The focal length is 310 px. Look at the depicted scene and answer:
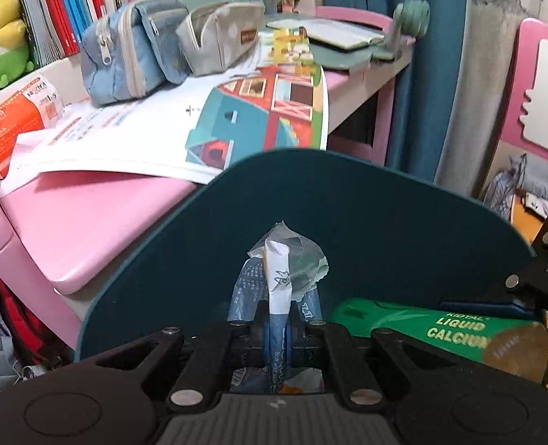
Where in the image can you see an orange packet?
(11, 126)

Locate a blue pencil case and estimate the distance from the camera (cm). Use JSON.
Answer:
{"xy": [129, 61], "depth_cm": 23.4}

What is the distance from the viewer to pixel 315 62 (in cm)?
37.4

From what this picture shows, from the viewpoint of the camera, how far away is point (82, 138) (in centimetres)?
21.8

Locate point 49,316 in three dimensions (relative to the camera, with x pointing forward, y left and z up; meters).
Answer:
(0.201, 0.194, -0.079)

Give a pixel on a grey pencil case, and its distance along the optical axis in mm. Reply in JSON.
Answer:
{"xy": [219, 41], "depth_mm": 283}

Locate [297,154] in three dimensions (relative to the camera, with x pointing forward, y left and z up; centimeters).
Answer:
(21.8, -1.7, 5.0)

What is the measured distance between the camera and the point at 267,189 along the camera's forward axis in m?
0.225

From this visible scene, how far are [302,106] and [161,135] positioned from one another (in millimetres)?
125

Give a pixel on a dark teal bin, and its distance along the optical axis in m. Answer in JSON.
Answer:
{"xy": [362, 224], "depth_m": 0.234}

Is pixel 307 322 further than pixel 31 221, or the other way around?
pixel 31 221

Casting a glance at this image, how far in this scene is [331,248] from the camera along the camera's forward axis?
26.3 cm

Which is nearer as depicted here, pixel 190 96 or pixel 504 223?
pixel 504 223

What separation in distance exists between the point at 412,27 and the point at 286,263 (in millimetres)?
476

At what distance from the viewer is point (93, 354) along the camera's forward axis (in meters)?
0.112

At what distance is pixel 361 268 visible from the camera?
0.855 ft

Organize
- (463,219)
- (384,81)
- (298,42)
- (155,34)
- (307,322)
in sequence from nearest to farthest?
(307,322)
(463,219)
(155,34)
(298,42)
(384,81)

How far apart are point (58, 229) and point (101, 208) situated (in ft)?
0.118

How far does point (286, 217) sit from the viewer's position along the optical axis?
24.6 cm

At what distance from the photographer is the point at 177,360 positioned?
0.280 ft

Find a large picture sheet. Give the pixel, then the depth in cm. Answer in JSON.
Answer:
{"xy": [239, 126], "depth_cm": 23.6}

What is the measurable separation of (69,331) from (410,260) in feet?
1.013

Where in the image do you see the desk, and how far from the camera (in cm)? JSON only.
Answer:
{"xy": [88, 224], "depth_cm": 17.8}
